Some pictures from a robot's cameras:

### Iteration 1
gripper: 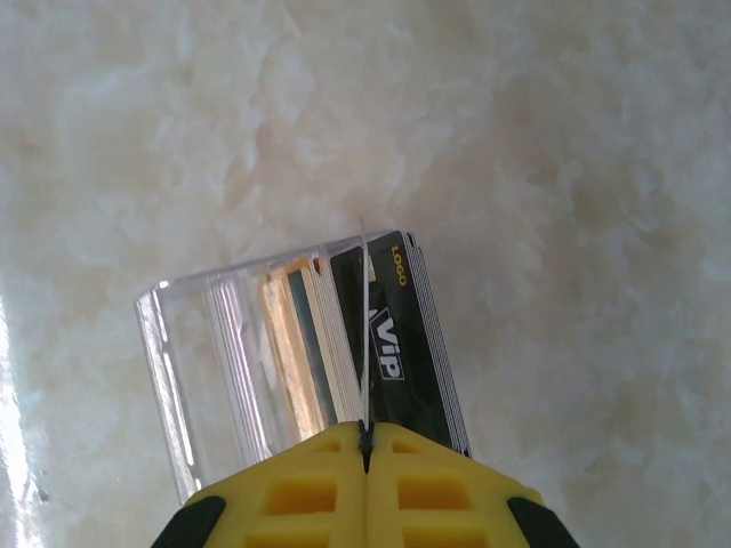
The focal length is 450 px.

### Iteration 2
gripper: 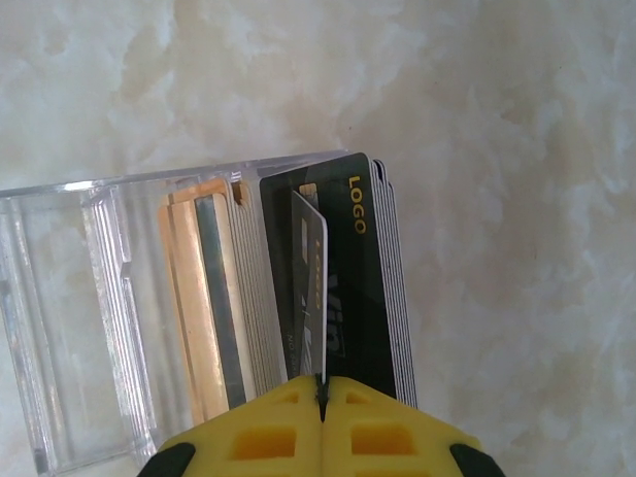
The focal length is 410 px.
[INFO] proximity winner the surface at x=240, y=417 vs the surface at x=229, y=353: The surface at x=240, y=417
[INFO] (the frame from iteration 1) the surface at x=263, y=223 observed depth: 23.6 cm
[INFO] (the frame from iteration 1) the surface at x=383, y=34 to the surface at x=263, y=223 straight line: 13.3 cm
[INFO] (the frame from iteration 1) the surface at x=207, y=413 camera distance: 22.0 cm
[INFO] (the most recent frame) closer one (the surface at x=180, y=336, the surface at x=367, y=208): The surface at x=367, y=208
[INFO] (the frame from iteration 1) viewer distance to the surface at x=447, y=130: 26.5 cm
